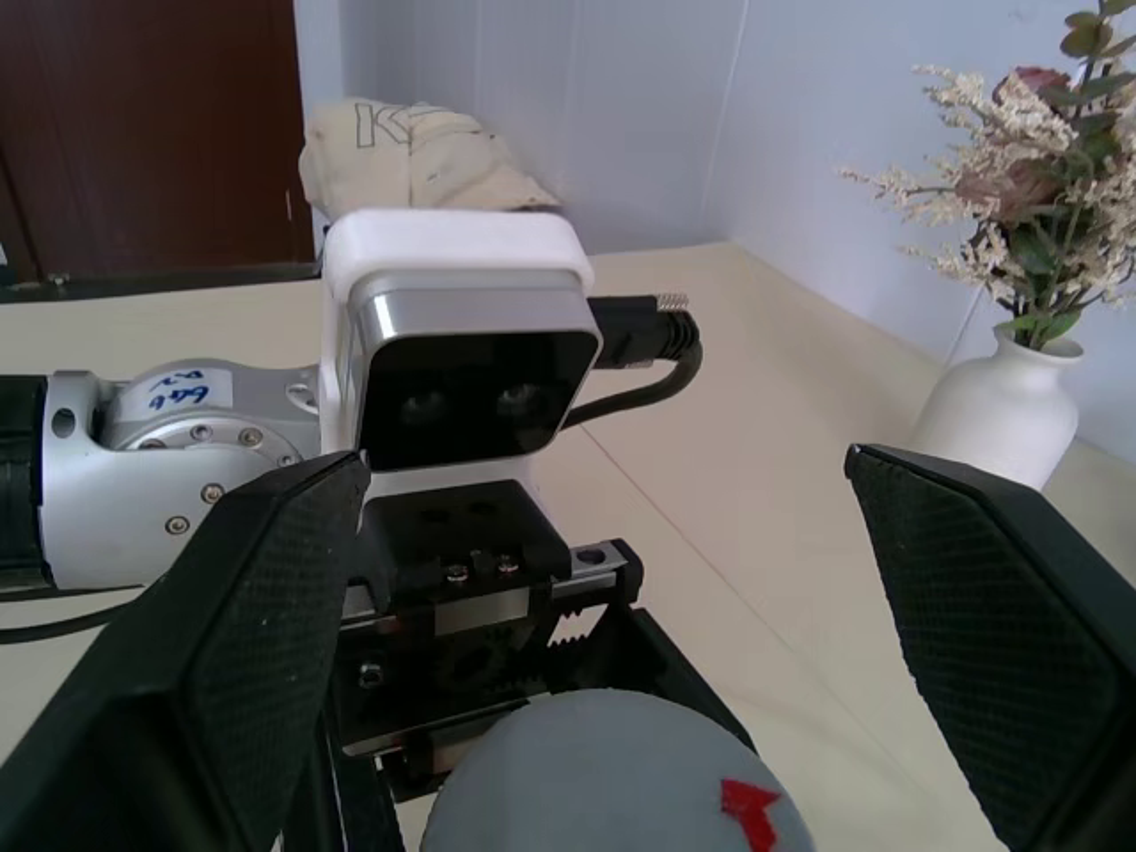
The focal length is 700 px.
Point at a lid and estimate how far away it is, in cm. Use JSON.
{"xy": [593, 781], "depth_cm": 8.2}
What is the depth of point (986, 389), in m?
0.412
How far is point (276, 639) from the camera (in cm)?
7.0
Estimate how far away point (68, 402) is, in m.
0.174
